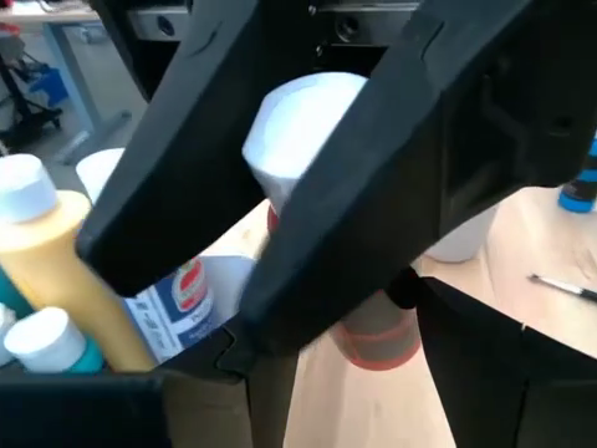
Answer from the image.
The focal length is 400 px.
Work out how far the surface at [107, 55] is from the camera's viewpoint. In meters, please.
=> Somewhere near 3.907 meters.
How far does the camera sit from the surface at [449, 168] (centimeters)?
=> About 5.9 centimeters.
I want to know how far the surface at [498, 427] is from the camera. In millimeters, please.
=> Somewhere near 64 millimeters.
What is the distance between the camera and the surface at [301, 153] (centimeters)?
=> That's 6.2 centimeters.
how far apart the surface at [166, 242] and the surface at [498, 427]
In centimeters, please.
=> About 6.2 centimeters apart.
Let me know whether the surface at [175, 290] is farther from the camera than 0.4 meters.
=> no
